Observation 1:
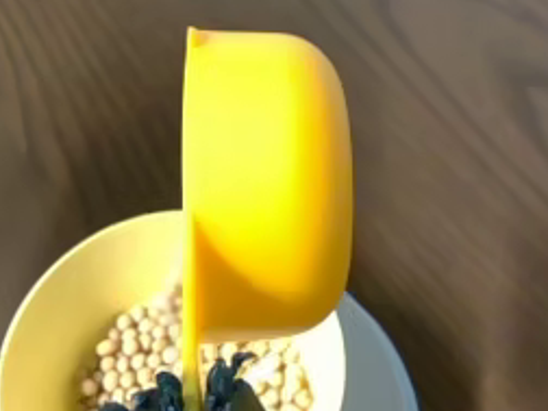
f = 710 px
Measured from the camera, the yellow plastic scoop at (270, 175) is 4.0 inches away.
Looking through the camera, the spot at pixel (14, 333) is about 9.6 inches away.
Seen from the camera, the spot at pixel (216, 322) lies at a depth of 4.1 inches.
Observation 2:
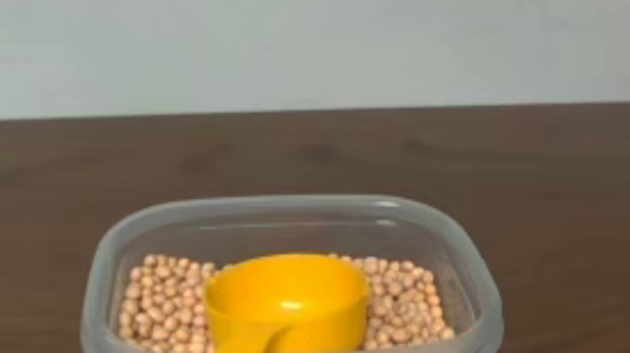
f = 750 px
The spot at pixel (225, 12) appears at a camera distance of 22.9 inches.
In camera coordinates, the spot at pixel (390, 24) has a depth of 23.8 inches.
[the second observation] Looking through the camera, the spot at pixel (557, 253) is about 17.4 inches away.
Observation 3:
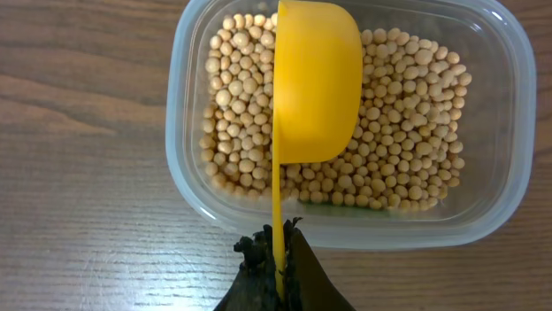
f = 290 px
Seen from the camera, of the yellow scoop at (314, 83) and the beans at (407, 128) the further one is the beans.
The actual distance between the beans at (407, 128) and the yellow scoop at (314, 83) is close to 2.9 inches.
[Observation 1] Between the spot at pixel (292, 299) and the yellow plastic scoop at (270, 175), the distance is 0.7 inches.
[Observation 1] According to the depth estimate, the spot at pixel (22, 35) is 18.2 inches from the camera.
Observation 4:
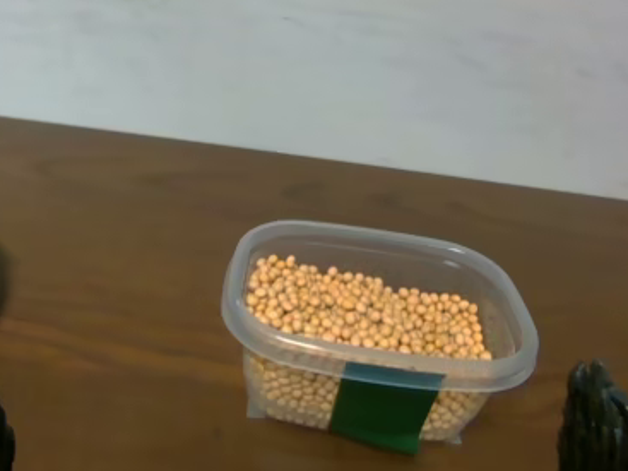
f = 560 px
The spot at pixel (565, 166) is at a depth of 24.9 inches.
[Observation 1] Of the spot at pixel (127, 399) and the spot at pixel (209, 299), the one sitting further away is the spot at pixel (127, 399).
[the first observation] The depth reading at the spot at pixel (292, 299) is 4.1 inches.
